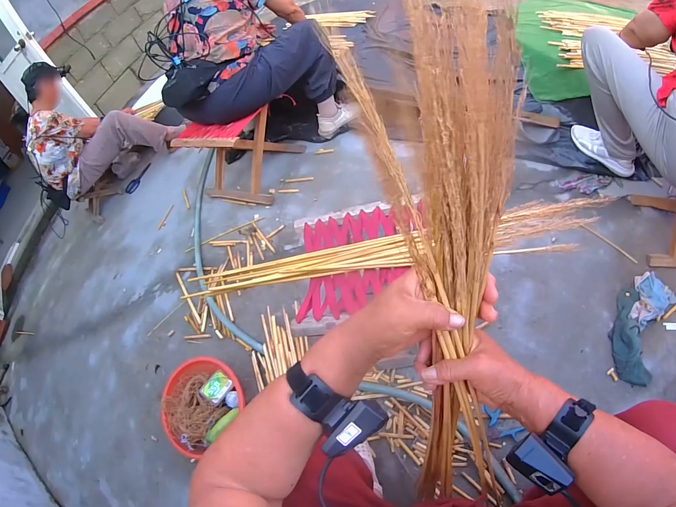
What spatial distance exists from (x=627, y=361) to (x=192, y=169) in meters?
1.775

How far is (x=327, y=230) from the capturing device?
708 millimetres

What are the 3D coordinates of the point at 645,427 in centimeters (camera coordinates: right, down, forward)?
(30.4, 17.3, 22.2)

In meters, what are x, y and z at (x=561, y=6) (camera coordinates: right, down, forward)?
(1.043, -1.195, 1.143)

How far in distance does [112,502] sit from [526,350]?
4.530 ft

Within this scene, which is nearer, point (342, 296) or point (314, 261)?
point (342, 296)

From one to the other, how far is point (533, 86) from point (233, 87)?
104.5 cm

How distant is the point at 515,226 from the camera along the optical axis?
1.892 ft

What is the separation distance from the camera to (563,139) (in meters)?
1.015

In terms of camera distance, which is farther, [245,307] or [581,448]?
[245,307]

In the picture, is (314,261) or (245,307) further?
(245,307)

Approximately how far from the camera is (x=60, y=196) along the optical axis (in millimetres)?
1413

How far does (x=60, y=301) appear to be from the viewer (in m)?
1.422

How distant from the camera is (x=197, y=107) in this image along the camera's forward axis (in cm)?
103.9

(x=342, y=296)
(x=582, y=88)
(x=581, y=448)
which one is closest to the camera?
(x=581, y=448)

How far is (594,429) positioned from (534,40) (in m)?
1.374

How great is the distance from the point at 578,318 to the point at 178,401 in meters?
1.080

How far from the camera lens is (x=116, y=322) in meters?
1.201

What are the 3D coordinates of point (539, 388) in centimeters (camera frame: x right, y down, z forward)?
(19.7, 13.2, 29.2)

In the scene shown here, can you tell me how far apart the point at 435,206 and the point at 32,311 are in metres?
2.281

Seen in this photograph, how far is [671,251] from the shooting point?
679 mm

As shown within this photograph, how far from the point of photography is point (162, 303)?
1162 millimetres

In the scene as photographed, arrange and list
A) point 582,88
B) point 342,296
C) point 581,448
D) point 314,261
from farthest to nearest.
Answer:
point 582,88
point 314,261
point 342,296
point 581,448
